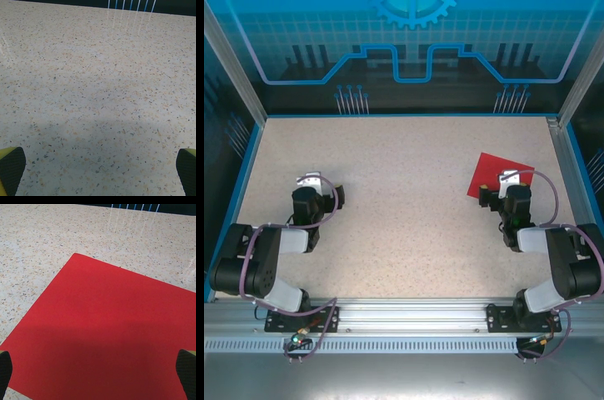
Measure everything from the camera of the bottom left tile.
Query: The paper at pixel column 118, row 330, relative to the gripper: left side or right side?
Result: Right.
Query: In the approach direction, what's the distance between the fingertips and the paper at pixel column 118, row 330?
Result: About 8.9 centimetres.
